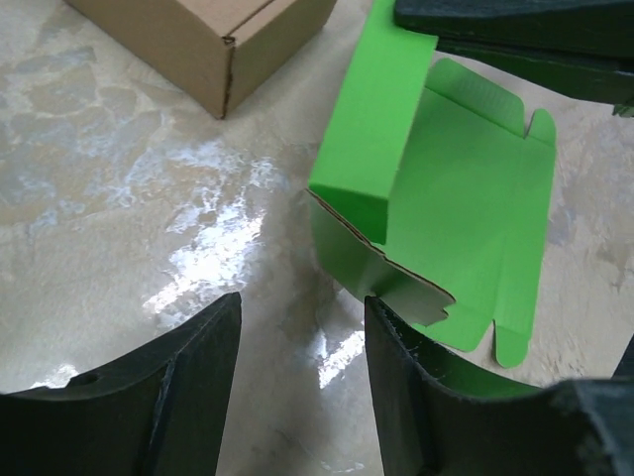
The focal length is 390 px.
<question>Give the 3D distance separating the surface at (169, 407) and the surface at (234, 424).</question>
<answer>8.8 centimeters</answer>
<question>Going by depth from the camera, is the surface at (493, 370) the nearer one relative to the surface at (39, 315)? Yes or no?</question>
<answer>no</answer>
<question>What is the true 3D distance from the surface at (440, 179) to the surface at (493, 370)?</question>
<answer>10.6 centimeters</answer>
